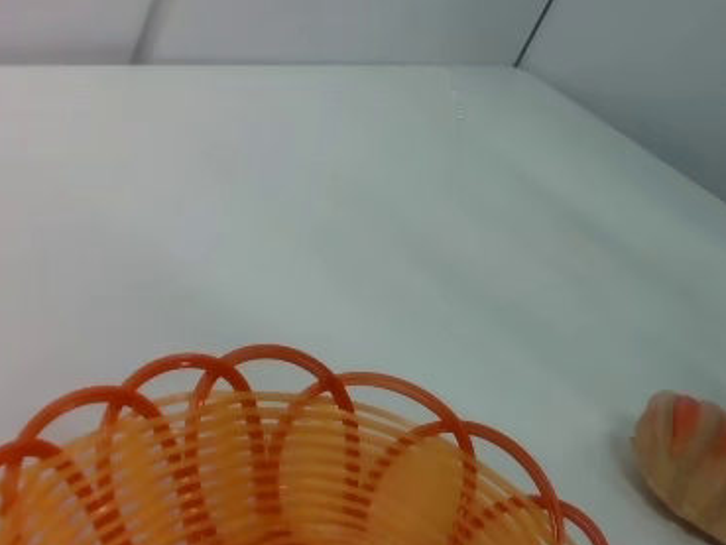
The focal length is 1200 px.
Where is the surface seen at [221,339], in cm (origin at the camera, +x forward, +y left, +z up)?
(39.7, 4.6, -2.2)

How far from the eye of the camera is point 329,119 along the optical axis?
617mm

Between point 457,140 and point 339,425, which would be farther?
point 457,140

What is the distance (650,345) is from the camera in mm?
547

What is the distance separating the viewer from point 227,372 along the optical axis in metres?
0.296

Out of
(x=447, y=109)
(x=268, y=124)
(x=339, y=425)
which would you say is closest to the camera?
(x=339, y=425)

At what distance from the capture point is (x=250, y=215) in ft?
1.589

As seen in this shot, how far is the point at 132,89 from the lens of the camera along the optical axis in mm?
541

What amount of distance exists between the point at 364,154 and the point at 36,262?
9.30 inches

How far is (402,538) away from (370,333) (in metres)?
0.141

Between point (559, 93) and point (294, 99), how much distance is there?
31.1 centimetres

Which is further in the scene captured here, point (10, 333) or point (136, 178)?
point (136, 178)

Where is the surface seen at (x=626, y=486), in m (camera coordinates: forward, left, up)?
(0.425, -0.095, -0.078)

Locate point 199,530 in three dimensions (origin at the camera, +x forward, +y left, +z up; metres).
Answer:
(0.289, 0.039, -0.062)

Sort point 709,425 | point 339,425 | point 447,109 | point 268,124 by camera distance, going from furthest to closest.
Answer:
point 447,109
point 268,124
point 709,425
point 339,425

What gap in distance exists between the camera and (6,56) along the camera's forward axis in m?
0.513

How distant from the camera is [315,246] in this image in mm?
485

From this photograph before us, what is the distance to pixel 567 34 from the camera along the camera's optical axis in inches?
33.83

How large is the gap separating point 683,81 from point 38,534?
671mm

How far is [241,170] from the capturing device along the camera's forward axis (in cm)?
51.7

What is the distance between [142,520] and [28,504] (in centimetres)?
3.4

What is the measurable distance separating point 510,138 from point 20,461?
0.518 meters

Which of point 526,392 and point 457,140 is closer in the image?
point 526,392
